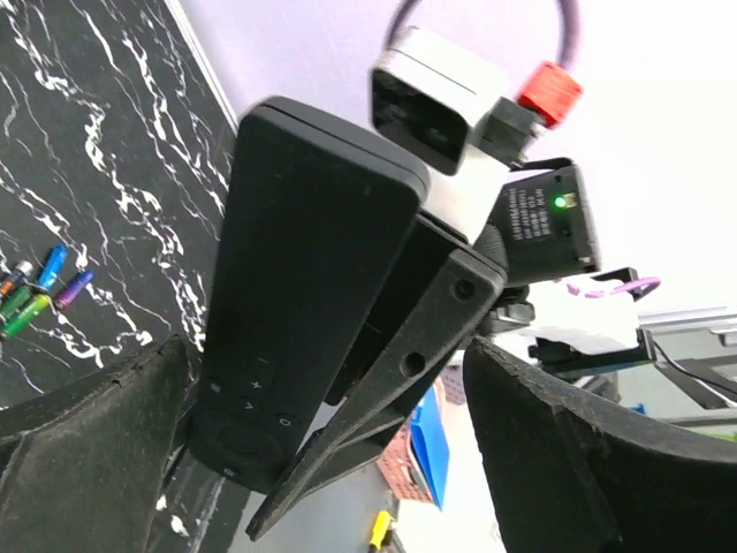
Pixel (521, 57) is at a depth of 631 millimetres.
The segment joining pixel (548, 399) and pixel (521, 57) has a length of 630 millimetres.
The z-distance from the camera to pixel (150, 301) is 483 millimetres.
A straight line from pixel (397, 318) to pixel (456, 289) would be 34 millimetres long.
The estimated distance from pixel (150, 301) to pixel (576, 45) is 566 millimetres.
